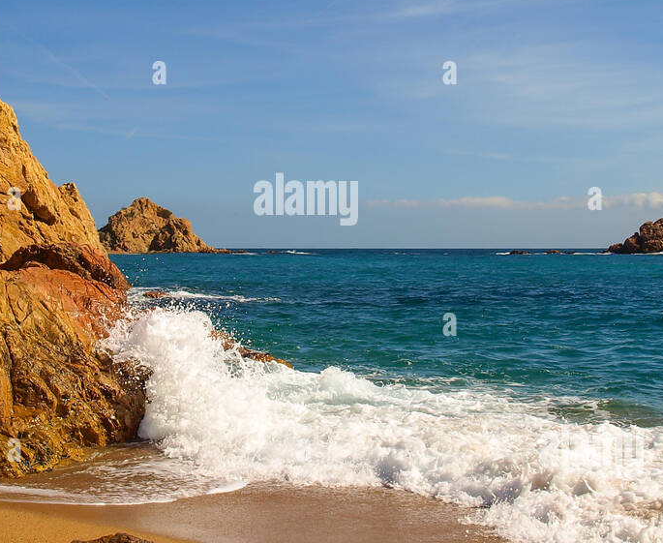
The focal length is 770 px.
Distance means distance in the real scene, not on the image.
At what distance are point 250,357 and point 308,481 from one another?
240 inches

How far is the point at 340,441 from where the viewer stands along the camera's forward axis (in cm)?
1074

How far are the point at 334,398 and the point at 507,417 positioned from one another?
294 cm

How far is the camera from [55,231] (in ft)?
93.8

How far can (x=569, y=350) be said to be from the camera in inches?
817

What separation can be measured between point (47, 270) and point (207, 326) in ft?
10.1

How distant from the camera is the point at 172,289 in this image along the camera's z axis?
1841 inches

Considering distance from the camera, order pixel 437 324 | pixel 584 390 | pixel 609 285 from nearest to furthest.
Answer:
1. pixel 584 390
2. pixel 437 324
3. pixel 609 285

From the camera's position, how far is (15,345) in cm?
992

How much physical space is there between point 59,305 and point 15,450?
8.89 feet

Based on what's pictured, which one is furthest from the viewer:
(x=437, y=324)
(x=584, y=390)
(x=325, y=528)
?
(x=437, y=324)

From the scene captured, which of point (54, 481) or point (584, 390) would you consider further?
point (584, 390)

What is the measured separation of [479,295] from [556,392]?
88.4 feet

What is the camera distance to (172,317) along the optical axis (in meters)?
13.3

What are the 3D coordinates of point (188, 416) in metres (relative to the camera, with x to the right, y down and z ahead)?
(-2.05, 2.07, 11.05)

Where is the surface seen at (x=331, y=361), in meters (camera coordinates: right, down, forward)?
(-0.01, 2.22, 19.27)

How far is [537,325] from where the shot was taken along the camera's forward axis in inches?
1061

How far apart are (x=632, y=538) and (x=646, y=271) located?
74.7m

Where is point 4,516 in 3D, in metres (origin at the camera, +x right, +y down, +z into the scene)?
(-3.16, 2.36, 7.44)

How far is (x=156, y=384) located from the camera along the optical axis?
37.6ft

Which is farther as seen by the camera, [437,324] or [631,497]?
[437,324]

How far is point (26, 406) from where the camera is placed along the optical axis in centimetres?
977

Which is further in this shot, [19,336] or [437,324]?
[437,324]
